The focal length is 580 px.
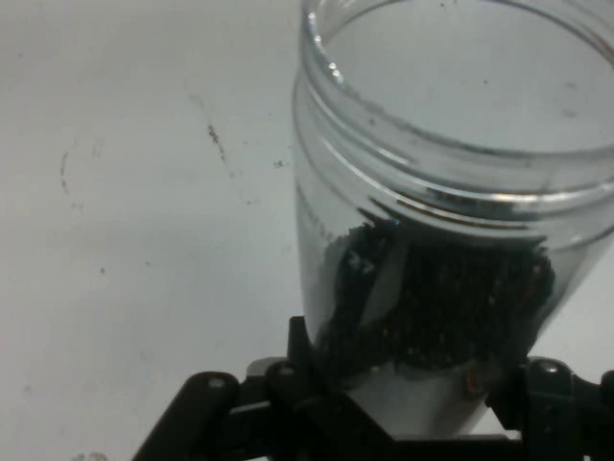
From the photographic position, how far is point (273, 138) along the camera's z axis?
471 millimetres

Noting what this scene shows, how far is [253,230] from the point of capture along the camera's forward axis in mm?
428

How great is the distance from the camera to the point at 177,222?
434mm

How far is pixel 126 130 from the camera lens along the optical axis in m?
0.479

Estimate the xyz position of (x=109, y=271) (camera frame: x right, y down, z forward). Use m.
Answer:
(-0.141, 0.029, 0.416)

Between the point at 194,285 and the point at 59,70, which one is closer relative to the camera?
the point at 194,285

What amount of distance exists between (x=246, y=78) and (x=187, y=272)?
188 millimetres

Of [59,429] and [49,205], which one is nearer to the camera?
[59,429]

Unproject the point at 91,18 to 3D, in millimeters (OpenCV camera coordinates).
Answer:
(-201, -198, 547)

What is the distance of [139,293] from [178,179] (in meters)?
0.097

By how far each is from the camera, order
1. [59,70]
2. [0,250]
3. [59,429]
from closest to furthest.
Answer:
1. [59,429]
2. [0,250]
3. [59,70]

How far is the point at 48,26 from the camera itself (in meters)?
0.543

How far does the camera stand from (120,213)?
439 mm

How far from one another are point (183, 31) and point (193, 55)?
0.033 meters

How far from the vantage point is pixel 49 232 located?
432 mm

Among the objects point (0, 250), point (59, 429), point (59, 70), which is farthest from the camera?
point (59, 70)

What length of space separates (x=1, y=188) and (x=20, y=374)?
15.1cm

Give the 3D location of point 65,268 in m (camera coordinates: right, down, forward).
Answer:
(-0.173, 0.027, 0.418)

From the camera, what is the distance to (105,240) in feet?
1.401

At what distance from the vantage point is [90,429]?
36.6cm

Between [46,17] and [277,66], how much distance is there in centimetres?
22.8

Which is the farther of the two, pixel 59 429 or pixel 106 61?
pixel 106 61

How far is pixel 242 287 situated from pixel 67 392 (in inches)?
5.12
